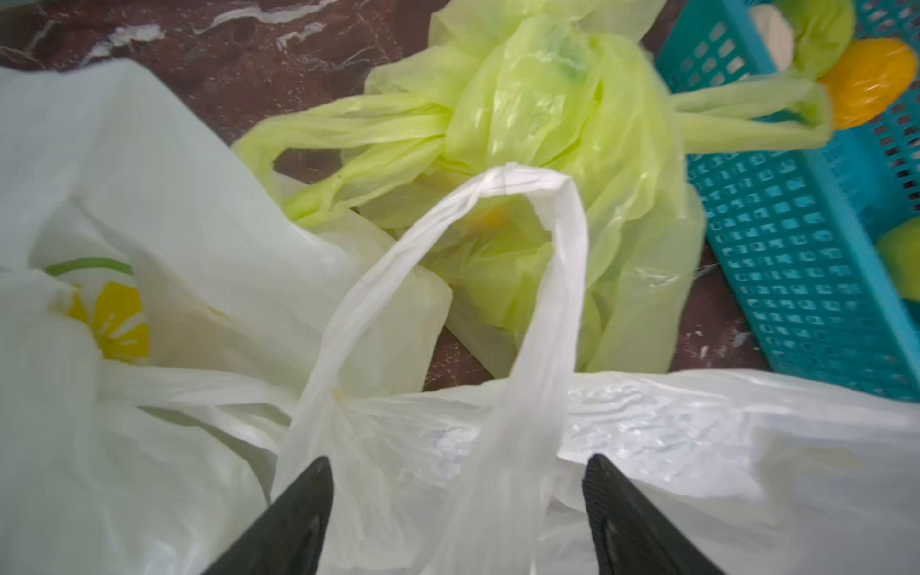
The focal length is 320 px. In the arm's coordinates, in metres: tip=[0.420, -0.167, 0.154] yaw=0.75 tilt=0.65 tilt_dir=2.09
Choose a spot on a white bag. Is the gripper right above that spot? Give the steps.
White bag: pixel (135, 208)
Spot straight below the gripper: (427, 395)
Offset right in the picture ~ -0.102 m
Offset up in the picture ~ 0.074 m
Picture right, in the arm's axes = (cos(yaw), sin(yaw)) = (cos(0.75), sin(0.75)) = (0.732, 0.682)
Picture up, in the arm's axes = (-sin(yaw), cos(yaw)) = (-0.682, 0.732)
Move = offset right * picture right + offset up * picture up = -0.102 * (0.732, 0.682) + 0.074 * (-0.682, 0.732) = (-0.125, -0.015) m
New position = tip + move = (0.420, -0.167) + (-0.125, -0.015) = (0.295, -0.182) m
Distance to move = sqrt((-0.125)**2 + (-0.015)**2) = 0.126 m
Lined up (within 0.02 m)? 0.126 >= 0.02, so no
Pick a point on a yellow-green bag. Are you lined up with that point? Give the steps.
Yellow-green bag: pixel (522, 88)
Spot straight below the gripper: (427, 395)
Offset right in the picture ~ 0.023 m
Offset up in the picture ~ 0.118 m
Picture right, in the arm's axes = (cos(yaw), sin(yaw)) = (cos(0.75), sin(0.75)) = (0.732, 0.682)
Picture up, in the arm's axes = (-sin(yaw), cos(yaw)) = (-0.682, 0.732)
Move = offset right * picture right + offset up * picture up = 0.023 * (0.732, 0.682) + 0.118 * (-0.682, 0.732) = (-0.064, 0.102) m
New position = tip + move = (0.420, -0.167) + (-0.064, 0.102) = (0.356, -0.065) m
Distance to move = sqrt((-0.064)**2 + 0.102**2) = 0.120 m
Lined up (within 0.02 m)? 0.120 >= 0.02, so no
